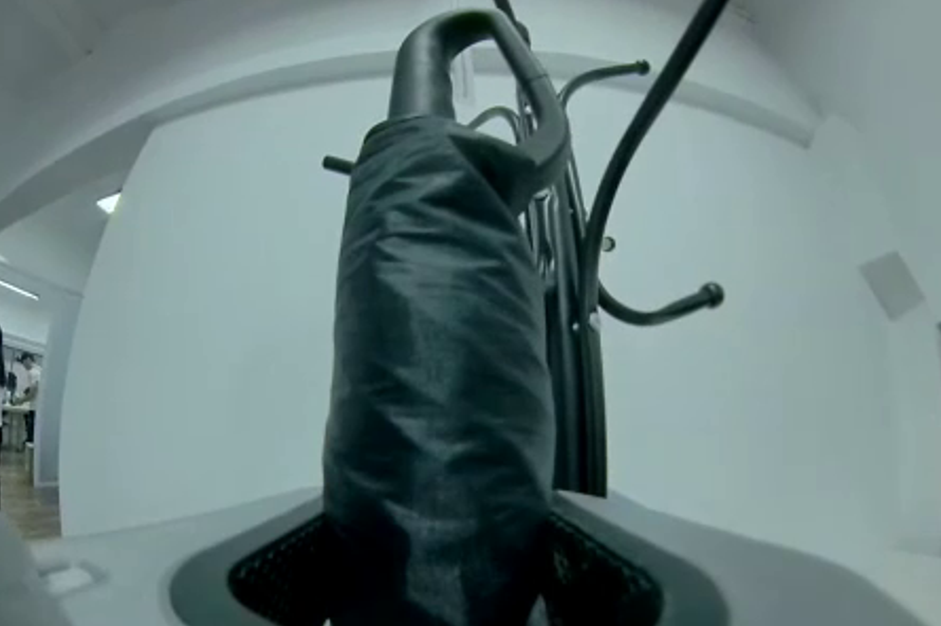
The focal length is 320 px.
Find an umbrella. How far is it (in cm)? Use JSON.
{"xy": [438, 424], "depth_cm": 7.5}
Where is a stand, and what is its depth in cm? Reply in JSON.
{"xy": [582, 358], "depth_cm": 18.2}
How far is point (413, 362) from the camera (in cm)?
7.8
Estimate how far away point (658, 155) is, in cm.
67.2
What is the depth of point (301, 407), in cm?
51.2
